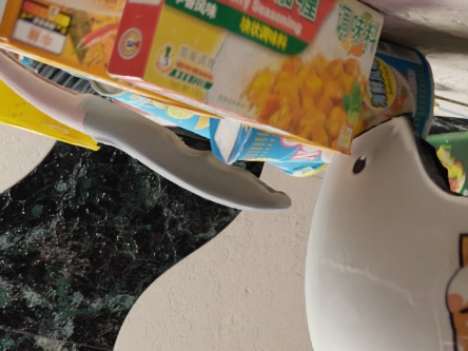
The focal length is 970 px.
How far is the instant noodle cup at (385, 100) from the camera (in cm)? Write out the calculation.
Opposite edges: (214, 152), (432, 75)
Real size ≈ 13.5 cm
Size in the image = √((432 - 214)² + (152 - 75)²) = 231 px
Depth = focal length · real size / size in the image = 970 · 13.5 / 231 = 56.7 cm
